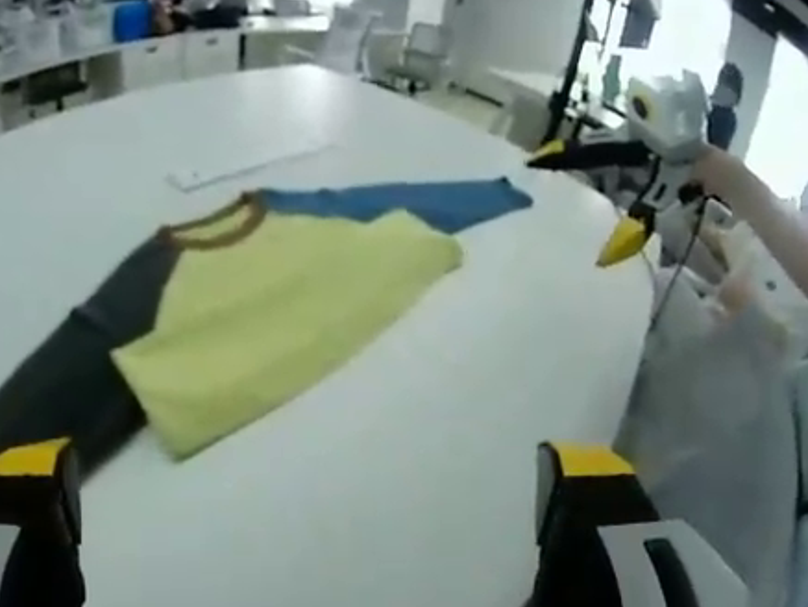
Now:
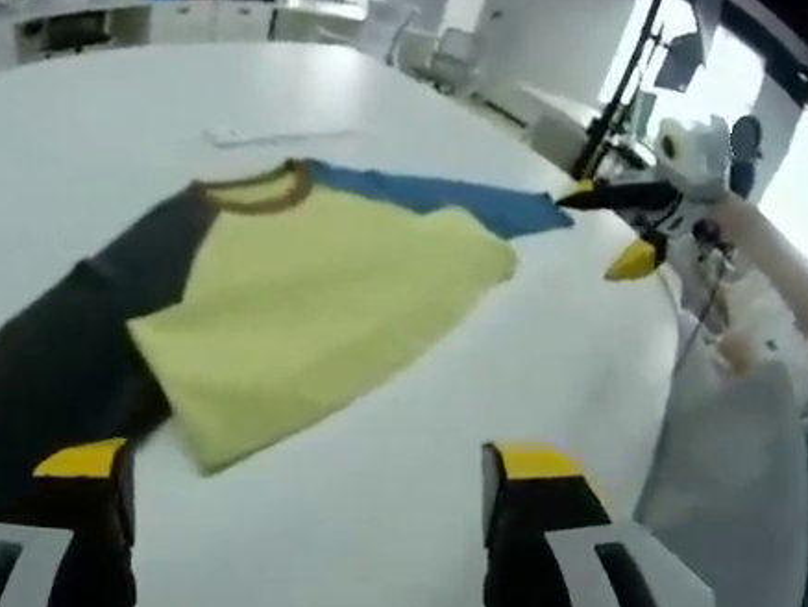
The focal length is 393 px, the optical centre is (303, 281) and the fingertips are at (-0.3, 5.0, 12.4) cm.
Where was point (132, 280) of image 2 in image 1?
[113, 318]
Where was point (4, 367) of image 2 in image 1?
[19, 401]
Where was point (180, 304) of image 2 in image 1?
[153, 333]
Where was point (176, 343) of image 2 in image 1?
[150, 364]
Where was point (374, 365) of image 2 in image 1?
[318, 363]
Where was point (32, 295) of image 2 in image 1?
[34, 342]
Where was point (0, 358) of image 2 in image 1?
[15, 394]
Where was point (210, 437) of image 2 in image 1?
[178, 434]
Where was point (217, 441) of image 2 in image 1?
[183, 436]
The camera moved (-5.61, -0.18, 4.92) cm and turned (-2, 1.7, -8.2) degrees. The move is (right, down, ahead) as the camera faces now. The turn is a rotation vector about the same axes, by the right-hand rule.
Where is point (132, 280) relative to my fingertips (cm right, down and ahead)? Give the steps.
Match in image 1: (113, 318)
Lens distortion: too large to triangulate
Depth by eye ~ 27.1 cm
Right of the camera ~ -12.7 cm
Down from the camera ~ -0.1 cm
Offset = (right, down, depth) - fingertips = (-12.7, -0.1, 27.1) - (-0.3, 5.0, 12.4) = (-12.4, -5.1, 14.7) cm
Between the fingers? no
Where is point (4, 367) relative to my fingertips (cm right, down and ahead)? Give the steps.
Match in image 1: (19, 401)
Lens distortion: too large to triangulate
Depth by eye ~ 19.5 cm
Right of the camera ~ -19.3 cm
Down from the camera ~ 5.5 cm
Offset = (right, down, depth) - fingertips = (-19.3, 5.5, 19.5) - (-0.3, 5.0, 12.4) = (-19.0, 0.5, 7.1) cm
Between the fingers? no
